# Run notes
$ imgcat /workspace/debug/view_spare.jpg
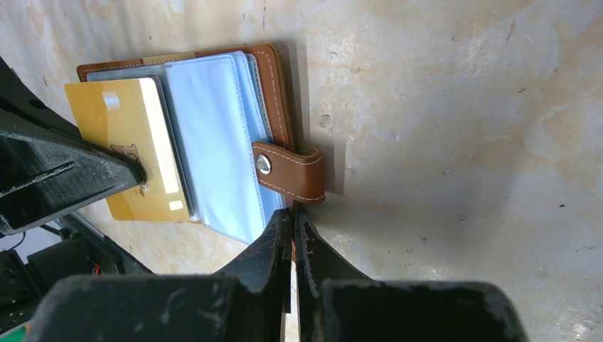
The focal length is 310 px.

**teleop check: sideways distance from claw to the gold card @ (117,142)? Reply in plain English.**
3.9 inches left, roughly.

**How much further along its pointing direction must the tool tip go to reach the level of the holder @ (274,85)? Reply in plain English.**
The holder @ (274,85): 0.9 inches.

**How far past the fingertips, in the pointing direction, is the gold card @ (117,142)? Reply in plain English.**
1.8 inches more.

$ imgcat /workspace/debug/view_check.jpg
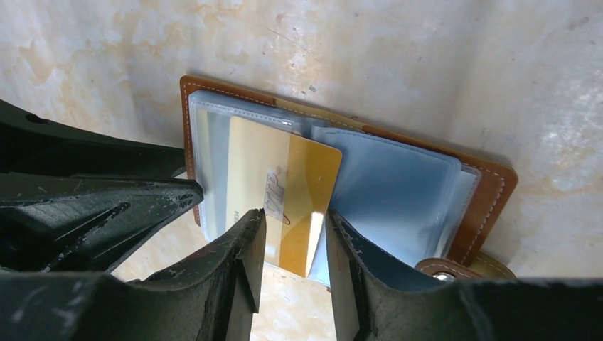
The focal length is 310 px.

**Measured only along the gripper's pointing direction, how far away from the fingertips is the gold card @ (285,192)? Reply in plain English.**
Looks like 0.4 inches.

